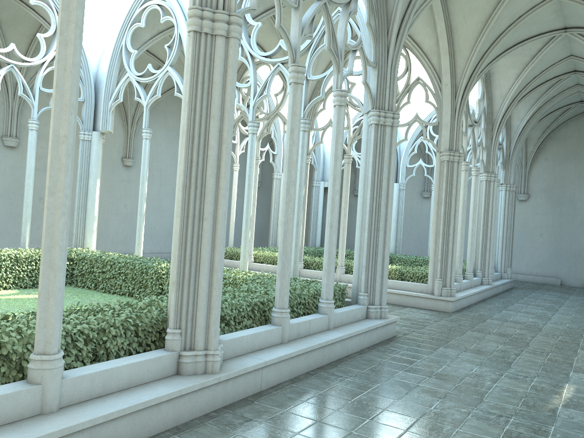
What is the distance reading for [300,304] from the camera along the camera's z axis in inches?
321

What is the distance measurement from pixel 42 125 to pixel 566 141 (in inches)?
853

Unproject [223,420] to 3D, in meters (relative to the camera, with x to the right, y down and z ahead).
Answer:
(-0.67, 1.95, 4.90)

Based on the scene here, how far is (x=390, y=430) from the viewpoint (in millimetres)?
4911

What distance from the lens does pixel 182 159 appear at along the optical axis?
511 centimetres

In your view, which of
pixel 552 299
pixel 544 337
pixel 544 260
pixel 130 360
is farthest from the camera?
pixel 544 260

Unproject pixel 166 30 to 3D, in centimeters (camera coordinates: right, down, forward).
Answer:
(-350, -525, 1407)

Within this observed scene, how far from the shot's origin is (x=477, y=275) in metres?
16.7

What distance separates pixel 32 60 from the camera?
12.3m

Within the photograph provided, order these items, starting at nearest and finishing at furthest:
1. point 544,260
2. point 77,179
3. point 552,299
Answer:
point 77,179, point 552,299, point 544,260

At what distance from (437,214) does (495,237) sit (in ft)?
21.1

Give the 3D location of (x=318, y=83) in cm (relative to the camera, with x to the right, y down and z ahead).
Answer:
(80, -410, 1529)

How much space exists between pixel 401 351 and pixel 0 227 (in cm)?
1356

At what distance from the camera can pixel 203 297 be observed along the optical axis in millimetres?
5169

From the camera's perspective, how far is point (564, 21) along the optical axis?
13465 millimetres

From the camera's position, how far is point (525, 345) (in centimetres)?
932

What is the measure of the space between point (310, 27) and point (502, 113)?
11.4m

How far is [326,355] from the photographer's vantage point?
7120mm

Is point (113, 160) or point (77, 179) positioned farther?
point (113, 160)

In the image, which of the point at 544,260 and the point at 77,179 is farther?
the point at 544,260

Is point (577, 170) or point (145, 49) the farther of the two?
point (577, 170)

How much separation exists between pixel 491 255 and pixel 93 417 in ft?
50.3

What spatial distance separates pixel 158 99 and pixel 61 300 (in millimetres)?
17526
